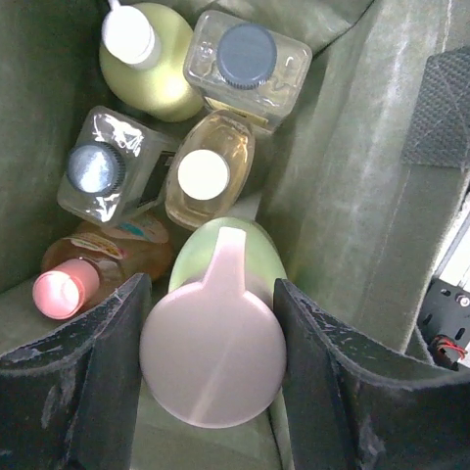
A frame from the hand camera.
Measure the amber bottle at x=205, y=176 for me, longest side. approximately 0.093 metres
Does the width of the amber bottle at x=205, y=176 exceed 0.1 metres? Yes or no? no
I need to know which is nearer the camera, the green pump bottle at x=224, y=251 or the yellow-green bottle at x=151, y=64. the green pump bottle
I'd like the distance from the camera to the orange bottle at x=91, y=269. approximately 0.249 metres
